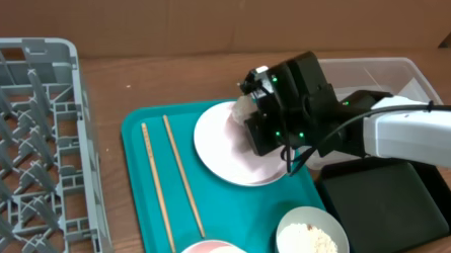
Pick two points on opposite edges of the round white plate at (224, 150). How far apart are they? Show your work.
True span ≈ 17.5 cm
Edges: (201, 116), (271, 183)
Span in pixels = √((271 − 201)² + (183 − 116)²) = 97 px
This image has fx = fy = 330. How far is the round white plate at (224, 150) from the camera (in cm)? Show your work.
Depth = focal length × true span ÷ span in pixels = 330 × 17.5 ÷ 97 = 59.5 cm
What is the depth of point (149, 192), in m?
0.519
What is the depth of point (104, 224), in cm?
43.8
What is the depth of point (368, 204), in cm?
62.4
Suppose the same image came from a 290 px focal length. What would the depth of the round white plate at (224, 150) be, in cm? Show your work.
Depth = focal length × true span ÷ span in pixels = 290 × 17.5 ÷ 97 = 52.3 cm
